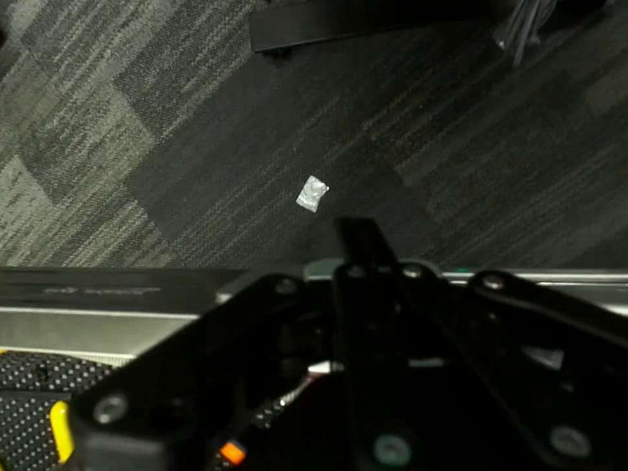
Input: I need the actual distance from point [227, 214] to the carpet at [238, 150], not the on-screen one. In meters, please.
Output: 0.155 m
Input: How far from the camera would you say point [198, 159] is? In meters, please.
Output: 1.166 m
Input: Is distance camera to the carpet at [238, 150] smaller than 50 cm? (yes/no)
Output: no
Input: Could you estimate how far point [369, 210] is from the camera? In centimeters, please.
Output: 109.2 cm
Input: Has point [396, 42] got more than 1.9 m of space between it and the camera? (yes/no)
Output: no
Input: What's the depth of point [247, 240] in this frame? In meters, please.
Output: 1.153 m
